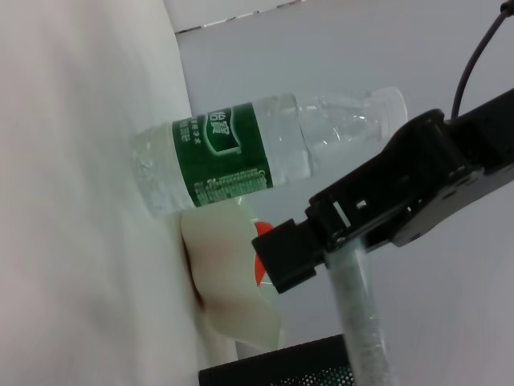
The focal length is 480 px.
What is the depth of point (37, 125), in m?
0.178
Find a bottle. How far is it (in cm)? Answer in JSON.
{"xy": [265, 144], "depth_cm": 30.4}
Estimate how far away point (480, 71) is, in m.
0.742
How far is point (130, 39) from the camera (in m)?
0.408
